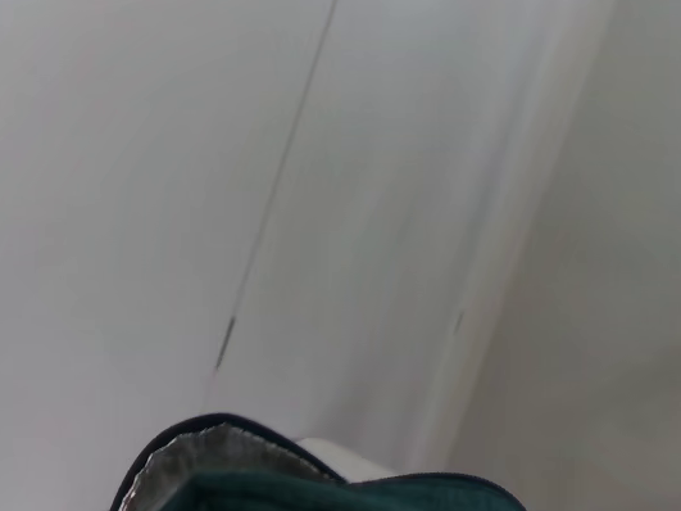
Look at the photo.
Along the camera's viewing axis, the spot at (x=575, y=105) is 1.54 m out.
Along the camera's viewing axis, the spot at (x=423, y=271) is 1.01 m out.
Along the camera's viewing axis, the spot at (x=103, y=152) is 0.42 m out.
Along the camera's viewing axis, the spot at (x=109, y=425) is 0.52 m out.
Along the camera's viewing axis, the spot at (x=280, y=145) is 0.58 m out.
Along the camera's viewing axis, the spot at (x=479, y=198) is 1.12 m out.
